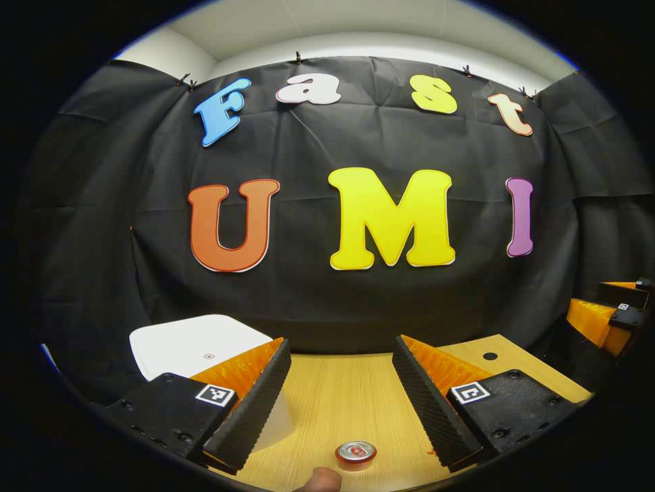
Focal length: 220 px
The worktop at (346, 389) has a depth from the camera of 44cm.
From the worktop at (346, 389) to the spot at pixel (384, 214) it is 52cm.
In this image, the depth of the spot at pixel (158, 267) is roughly 57cm.
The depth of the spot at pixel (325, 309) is 55cm.
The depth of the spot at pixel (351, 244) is 54cm.
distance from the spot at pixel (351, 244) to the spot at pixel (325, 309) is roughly 20cm
